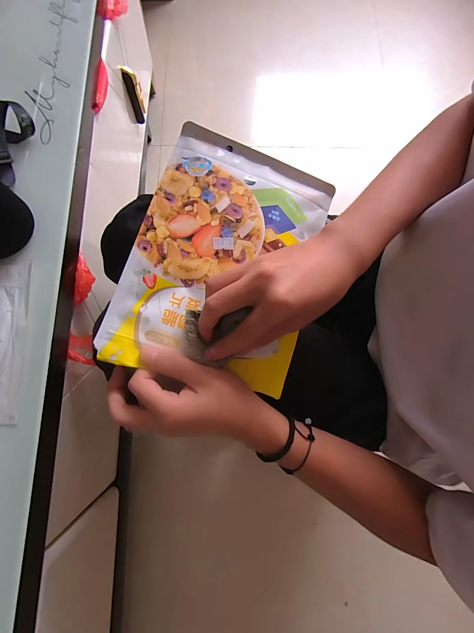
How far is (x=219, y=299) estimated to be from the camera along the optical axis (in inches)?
8.59

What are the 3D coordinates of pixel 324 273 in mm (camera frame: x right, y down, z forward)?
(69, -35, 222)

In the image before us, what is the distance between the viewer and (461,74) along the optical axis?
1145mm

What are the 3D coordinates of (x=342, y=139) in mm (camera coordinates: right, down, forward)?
(518, -878, 1362)

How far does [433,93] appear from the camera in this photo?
1.205 metres

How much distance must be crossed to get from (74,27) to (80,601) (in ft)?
3.390

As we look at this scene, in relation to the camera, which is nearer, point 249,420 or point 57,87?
point 249,420

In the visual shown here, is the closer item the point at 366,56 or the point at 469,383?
the point at 469,383

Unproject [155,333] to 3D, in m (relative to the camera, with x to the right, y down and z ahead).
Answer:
(-0.076, 0.015, 0.255)

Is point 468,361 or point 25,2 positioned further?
point 25,2

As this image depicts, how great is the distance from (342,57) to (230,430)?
159.0 cm

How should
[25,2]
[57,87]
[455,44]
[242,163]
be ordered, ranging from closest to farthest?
[242,163] → [57,87] → [25,2] → [455,44]

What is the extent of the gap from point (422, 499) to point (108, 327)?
35.7 cm

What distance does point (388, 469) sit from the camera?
1.005ft

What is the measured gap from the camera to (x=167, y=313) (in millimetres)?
260

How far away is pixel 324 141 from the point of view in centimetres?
136.9

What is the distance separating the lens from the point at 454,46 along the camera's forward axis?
3.645 ft

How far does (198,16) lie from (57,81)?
3.408 feet

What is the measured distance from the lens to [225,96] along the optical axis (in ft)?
3.851

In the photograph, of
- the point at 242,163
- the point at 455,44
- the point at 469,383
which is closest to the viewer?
the point at 469,383

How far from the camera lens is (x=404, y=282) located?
0.952 feet

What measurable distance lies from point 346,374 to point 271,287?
0.579ft

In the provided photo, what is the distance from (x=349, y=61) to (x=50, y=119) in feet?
4.366
